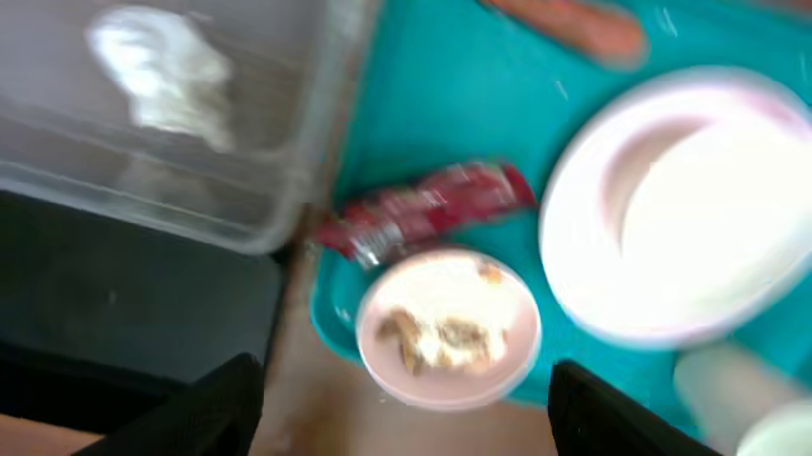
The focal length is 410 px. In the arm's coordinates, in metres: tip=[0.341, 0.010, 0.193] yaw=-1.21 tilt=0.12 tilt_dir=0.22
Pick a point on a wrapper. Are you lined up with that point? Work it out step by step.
Wrapper: at (425, 217)
Going straight down, the gripper lands at: (401, 194)
Gap right in the image ≈ 0.015 m
Gap up in the image ≈ -0.016 m
Image right, in the arm's axes = (cos(yaw), sin(yaw)) = (cos(-1.21), sin(-1.21)) = (0.353, -0.936)
Image up, in the arm's axes = (-sin(yaw), cos(yaw)) = (0.936, 0.353)
Move = gap right × image right + gap up × image up = 0.015 × (0.353, -0.936) + (-0.016) × (0.936, 0.353) = (-0.010, -0.020) m
New position = tip + move = (0.341, 0.010) + (-0.010, -0.020) = (0.331, -0.010) m
Distance to move = √((-0.010)² + (-0.020)²) = 0.022 m
Lined up (within 0.02 m)? 0.022 ≥ 0.02, so no
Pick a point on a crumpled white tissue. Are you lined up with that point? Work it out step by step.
Crumpled white tissue: at (160, 70)
Going straight down, the gripper lands at: (401, 194)
Gap right in the image ≈ -0.130 m
Gap up in the image ≈ 0.070 m
Image right, in the arm's axes = (cos(yaw), sin(yaw)) = (cos(-1.21), sin(-1.21)) = (0.353, -0.936)
Image up, in the arm's axes = (-sin(yaw), cos(yaw)) = (0.936, 0.353)
Move = gap right × image right + gap up × image up = -0.130 × (0.353, -0.936) + 0.070 × (0.936, 0.353) = (0.020, 0.146) m
New position = tip + move = (0.341, 0.010) + (0.020, 0.146) = (0.361, 0.156) m
Distance to move = √(0.020² + 0.146²) = 0.147 m
Lined up (within 0.02 m)? 0.147 ≥ 0.02, so no
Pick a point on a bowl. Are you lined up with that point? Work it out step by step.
Bowl: at (447, 331)
Going straight down, the gripper lands at: (401, 194)
Gap right in the image ≈ 0.033 m
Gap up in the image ≈ -0.103 m
Image right, in the arm's axes = (cos(yaw), sin(yaw)) = (cos(-1.21), sin(-1.21)) = (0.353, -0.936)
Image up, in the arm's axes = (-sin(yaw), cos(yaw)) = (0.936, 0.353)
Move = gap right × image right + gap up × image up = 0.033 × (0.353, -0.936) + (-0.103) × (0.936, 0.353) = (-0.085, -0.067) m
New position = tip + move = (0.341, 0.010) + (-0.085, -0.067) = (0.256, -0.057) m
Distance to move = √((-0.085)² + (-0.067)²) = 0.108 m
Lined up (within 0.02 m)? 0.108 ≥ 0.02, so no
